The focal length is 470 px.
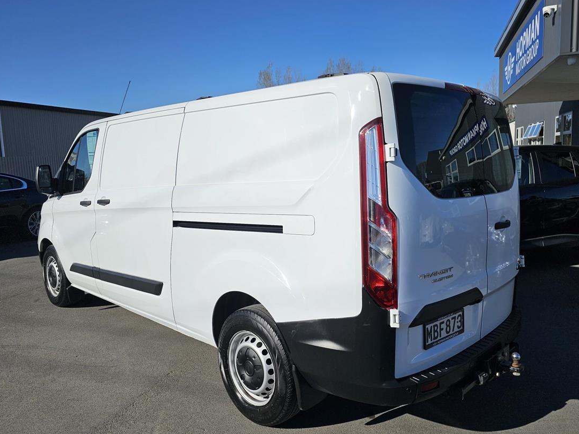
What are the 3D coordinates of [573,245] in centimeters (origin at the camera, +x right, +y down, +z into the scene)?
(400, 40, 649)

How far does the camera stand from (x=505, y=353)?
2959 millimetres

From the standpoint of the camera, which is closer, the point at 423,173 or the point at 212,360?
the point at 423,173

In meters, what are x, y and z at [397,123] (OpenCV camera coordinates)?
(0.57, -0.50, 2.46)

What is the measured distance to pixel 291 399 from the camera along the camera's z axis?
282cm

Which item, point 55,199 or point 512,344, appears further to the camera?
point 55,199

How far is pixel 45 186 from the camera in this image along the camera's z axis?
537 centimetres

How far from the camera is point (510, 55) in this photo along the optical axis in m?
13.7

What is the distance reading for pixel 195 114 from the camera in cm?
350

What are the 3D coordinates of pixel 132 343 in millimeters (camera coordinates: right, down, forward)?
(-1511, 1222, 4604)

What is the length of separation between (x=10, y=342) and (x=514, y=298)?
4.69m

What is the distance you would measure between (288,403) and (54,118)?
2372 centimetres

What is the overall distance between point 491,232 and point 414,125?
968 mm

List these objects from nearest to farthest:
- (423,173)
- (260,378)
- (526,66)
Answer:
(423,173) → (260,378) → (526,66)

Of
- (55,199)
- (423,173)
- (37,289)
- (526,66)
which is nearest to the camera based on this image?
(423,173)

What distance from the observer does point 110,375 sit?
3947mm

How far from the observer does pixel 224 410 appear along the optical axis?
131 inches

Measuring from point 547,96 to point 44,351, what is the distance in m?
13.7

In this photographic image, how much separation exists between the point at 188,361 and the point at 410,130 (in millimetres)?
2816

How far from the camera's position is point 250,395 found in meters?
3.15

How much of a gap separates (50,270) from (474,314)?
507 cm

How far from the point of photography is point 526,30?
435 inches
